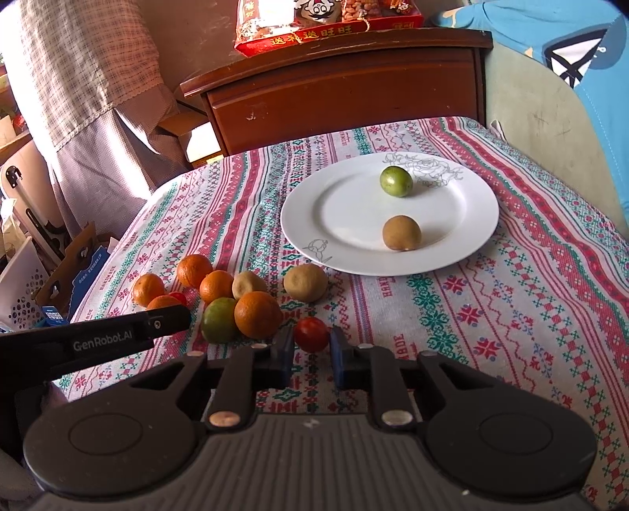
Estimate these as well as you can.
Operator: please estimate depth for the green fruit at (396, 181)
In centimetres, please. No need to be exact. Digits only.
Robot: 26
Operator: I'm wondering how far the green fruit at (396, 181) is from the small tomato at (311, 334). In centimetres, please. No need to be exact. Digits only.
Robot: 19
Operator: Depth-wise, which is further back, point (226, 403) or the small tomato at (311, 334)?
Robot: small tomato at (311, 334)
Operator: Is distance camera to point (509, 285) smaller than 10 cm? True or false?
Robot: false
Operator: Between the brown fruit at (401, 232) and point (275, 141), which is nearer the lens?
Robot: brown fruit at (401, 232)
